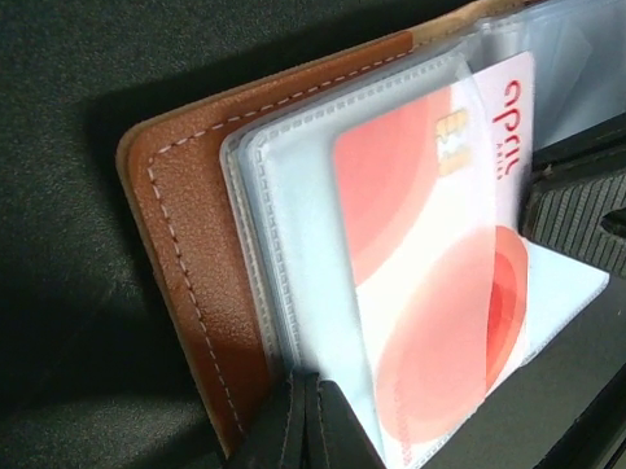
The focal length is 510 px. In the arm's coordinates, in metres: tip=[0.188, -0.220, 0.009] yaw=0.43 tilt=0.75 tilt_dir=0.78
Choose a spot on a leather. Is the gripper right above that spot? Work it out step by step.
Leather: at (167, 156)
Going straight down, the gripper lands at: (282, 393)
Gap right in the image ≈ -0.025 m
Gap up in the image ≈ 0.048 m
Image right, in the arm's axes = (cos(yaw), sin(yaw)) = (cos(0.43), sin(0.43)) = (0.909, 0.417)
Image up, in the arm's axes = (-sin(yaw), cos(yaw)) = (-0.417, 0.909)
Move = gap right * image right + gap up * image up = -0.025 * (0.909, 0.417) + 0.048 * (-0.417, 0.909) = (-0.043, 0.033) m
New position = tip + move = (0.188, -0.220) + (-0.043, 0.033) = (0.145, -0.187) m
Length of the move = sqrt((-0.043)^2 + 0.033^2) = 0.054 m
Lined up (within 0.02 m)? 0.054 >= 0.02, so no
